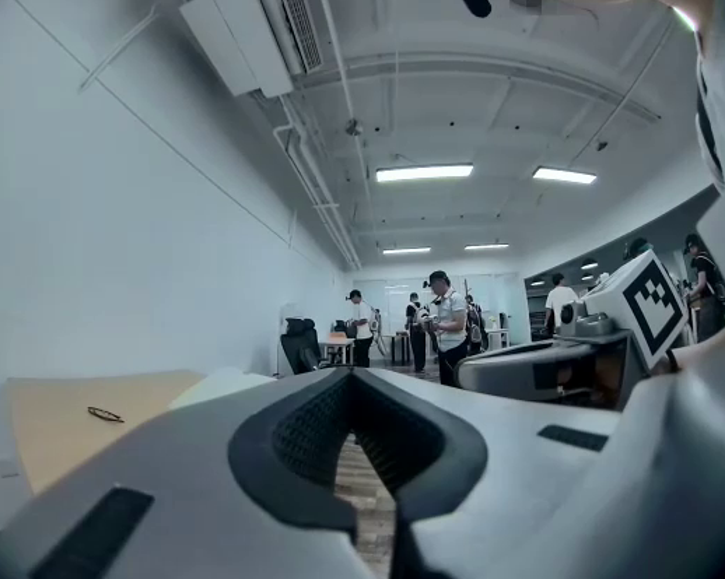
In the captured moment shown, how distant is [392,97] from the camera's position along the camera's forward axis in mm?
1859

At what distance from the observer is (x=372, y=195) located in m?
4.042

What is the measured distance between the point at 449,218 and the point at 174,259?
5.540m

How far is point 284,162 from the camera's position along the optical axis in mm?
2459

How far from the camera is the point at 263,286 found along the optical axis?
2110 mm

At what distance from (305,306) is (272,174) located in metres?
1.992

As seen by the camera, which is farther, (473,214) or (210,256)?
(473,214)

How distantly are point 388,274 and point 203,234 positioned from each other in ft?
15.074

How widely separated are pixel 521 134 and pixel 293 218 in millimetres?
3609

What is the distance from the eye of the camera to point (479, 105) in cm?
187.3

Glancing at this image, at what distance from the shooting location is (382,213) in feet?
15.831

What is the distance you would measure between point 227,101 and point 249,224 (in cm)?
119.8

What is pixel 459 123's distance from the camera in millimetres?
2201

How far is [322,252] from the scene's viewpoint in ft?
13.683

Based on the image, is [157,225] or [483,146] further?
[483,146]

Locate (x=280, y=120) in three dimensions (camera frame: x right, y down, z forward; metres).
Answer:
(-0.907, -1.880, 1.838)

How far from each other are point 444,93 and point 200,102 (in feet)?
8.120

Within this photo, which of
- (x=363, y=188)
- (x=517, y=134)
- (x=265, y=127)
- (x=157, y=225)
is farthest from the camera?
(x=363, y=188)

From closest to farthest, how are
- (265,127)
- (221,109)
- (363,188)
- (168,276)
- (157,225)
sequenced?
(157,225), (168,276), (221,109), (265,127), (363,188)

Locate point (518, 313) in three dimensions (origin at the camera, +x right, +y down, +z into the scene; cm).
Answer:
(418.4, 73.3, 505.7)

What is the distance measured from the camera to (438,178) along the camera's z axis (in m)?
3.459

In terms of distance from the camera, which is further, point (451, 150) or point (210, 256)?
point (451, 150)

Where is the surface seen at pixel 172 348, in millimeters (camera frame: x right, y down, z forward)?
(-1170, 404, 1033)
